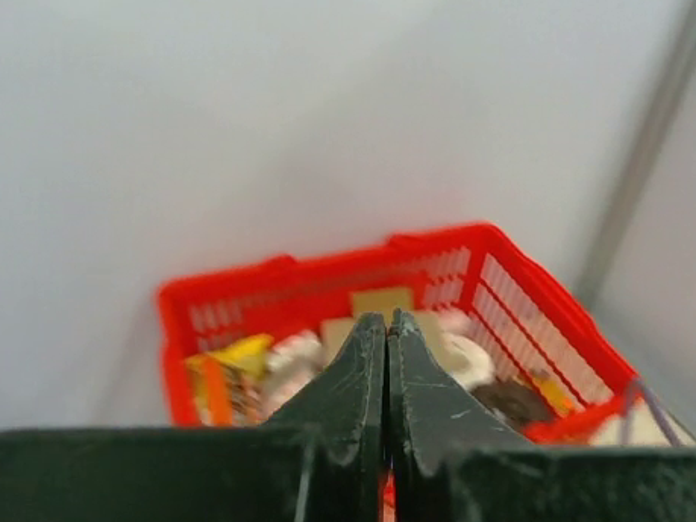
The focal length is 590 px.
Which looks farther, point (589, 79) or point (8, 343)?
point (589, 79)

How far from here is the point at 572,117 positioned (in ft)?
2.594

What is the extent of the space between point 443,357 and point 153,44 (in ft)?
1.549

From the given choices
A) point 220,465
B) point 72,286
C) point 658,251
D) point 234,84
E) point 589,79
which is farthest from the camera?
point 658,251

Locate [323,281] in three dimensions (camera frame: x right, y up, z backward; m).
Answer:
(-0.029, -0.025, -0.741)

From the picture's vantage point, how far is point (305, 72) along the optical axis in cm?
59.1

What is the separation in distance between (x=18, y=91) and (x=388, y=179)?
15.39 inches

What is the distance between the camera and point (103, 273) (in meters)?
0.629

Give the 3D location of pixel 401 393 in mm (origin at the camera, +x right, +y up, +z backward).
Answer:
(8, -21, -93)

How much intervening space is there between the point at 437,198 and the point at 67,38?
0.459 meters

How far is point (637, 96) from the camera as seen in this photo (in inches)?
32.33

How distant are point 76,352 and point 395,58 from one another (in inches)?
18.71

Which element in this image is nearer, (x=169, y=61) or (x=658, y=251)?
(x=169, y=61)

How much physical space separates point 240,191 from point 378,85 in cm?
18.7

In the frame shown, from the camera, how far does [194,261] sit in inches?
26.35

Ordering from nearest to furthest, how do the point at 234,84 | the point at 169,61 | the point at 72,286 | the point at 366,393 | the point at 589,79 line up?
the point at 366,393
the point at 169,61
the point at 234,84
the point at 72,286
the point at 589,79

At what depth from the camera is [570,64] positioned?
0.731m

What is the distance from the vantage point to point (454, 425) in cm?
8.0

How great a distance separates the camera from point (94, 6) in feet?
1.575

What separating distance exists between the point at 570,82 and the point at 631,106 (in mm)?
145

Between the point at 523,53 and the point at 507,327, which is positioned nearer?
the point at 523,53

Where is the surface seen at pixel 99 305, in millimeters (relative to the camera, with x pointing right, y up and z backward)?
(-266, -48, -651)

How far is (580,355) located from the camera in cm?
66.9
